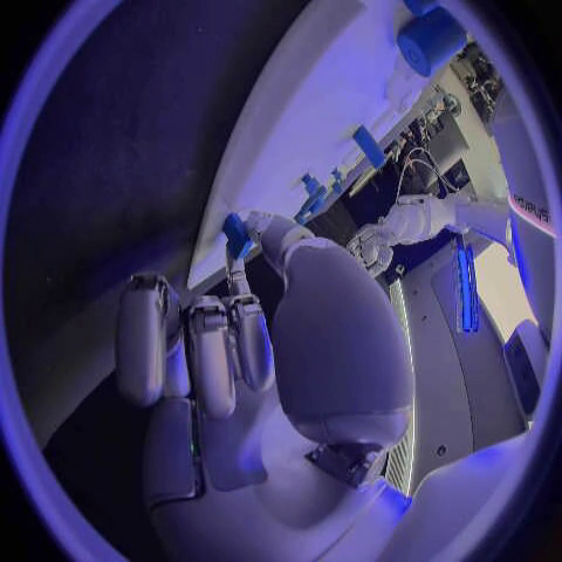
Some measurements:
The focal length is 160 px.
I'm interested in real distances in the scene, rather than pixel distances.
point (228, 235) → point (194, 204) length: 1.5in
foreground pick, point (406, 321) vs point (228, 235): Point (228, 235)
depth to point (165, 260): 4.0in
depth order point (194, 204) vs point (398, 308) - farther: Point (398, 308)
proximity winner point (146, 247) vs point (206, 230): Point (146, 247)
distance point (406, 321) to point (206, 230): 90.0in
point (398, 308) → point (165, 260) length: 100.8in
